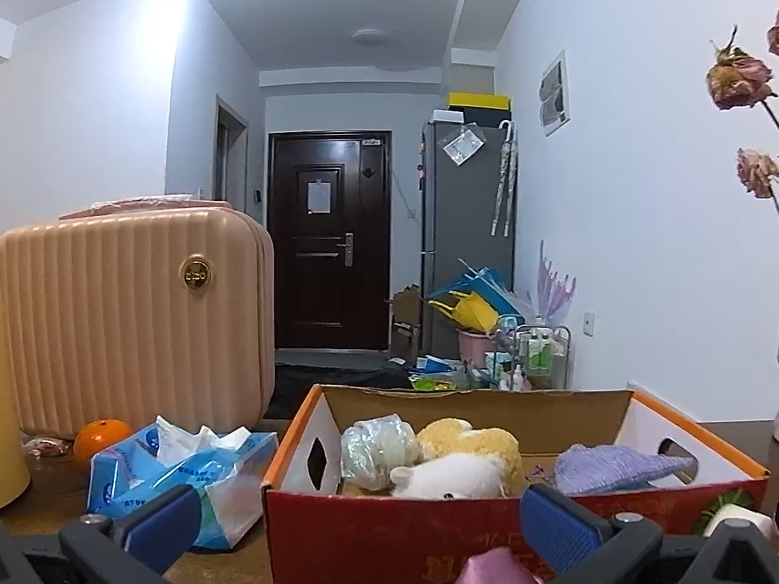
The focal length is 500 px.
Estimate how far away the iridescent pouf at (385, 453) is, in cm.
40.0
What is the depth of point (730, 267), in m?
0.896
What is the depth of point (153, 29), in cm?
225.5
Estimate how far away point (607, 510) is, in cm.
24.9
